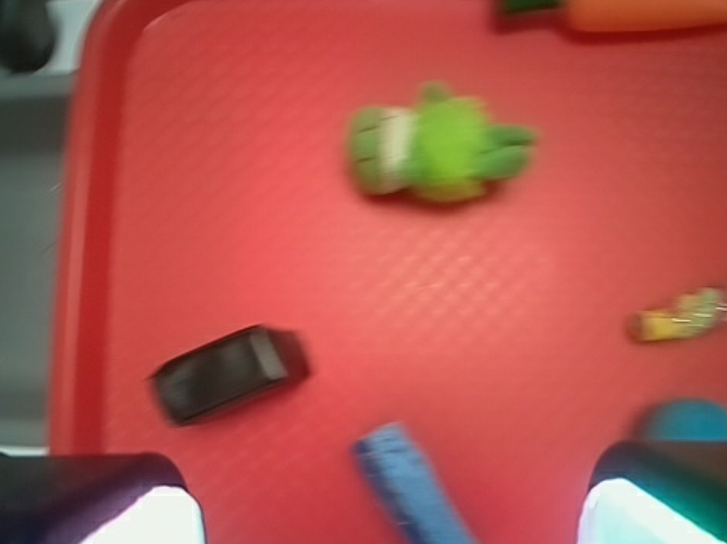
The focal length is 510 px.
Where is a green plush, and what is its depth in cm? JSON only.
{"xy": [438, 150], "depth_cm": 20.1}
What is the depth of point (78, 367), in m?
0.216
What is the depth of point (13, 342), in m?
0.232
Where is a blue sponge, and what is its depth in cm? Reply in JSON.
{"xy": [399, 475], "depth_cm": 19.4}
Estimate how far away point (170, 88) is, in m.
0.241
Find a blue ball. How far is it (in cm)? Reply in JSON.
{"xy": [703, 421], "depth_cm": 19.4}
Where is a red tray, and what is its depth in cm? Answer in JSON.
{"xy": [469, 322], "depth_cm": 22.8}
